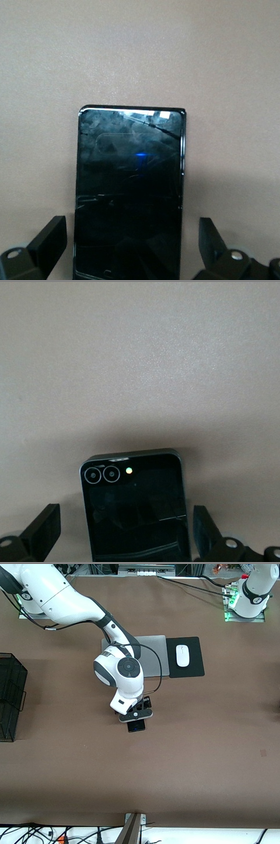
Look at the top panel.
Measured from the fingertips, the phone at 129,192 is 0.028 m away.
